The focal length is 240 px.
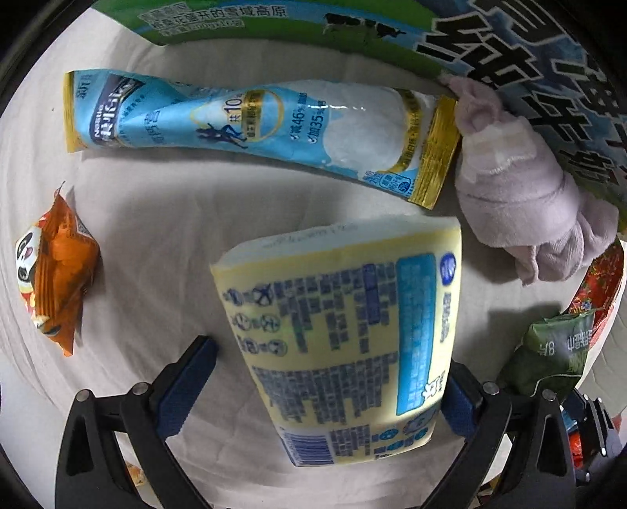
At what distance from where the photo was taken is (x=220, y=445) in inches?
4.78

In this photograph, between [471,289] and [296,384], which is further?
[471,289]

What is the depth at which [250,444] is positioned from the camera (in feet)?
0.39

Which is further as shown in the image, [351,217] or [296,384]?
[351,217]

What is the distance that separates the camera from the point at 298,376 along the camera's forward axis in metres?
0.06

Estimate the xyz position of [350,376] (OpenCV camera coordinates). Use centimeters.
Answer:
(0.9, 3.0, 6.0)

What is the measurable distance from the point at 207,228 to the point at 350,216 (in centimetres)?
6.1

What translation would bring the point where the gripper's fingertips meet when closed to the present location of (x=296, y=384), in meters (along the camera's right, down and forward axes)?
(-0.005, -0.002, -0.069)

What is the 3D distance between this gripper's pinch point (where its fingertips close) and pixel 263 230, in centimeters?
6.5

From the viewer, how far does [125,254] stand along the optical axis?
9.9cm

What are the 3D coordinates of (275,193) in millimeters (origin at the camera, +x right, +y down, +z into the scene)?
(-16, -29, 91)

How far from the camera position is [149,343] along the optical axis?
0.11 m

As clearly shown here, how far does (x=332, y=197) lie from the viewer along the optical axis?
9.0 centimetres

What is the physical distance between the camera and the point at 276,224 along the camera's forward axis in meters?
0.09

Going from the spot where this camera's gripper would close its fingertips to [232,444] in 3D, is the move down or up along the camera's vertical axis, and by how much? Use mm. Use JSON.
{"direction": "down", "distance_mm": 85}

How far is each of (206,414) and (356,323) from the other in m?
0.12

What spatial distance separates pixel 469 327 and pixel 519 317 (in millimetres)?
40

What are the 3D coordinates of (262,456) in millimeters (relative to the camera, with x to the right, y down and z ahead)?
(-36, 129, 122)

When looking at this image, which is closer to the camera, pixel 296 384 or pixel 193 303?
pixel 296 384

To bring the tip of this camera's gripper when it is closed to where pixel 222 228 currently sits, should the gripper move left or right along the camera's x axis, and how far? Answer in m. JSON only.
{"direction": "left", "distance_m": 0.039}

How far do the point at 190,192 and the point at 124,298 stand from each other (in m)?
0.07

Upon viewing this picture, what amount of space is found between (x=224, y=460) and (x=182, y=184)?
0.603ft

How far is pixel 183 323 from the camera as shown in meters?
0.11

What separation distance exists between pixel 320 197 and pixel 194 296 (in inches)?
2.88

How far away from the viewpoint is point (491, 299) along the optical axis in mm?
95
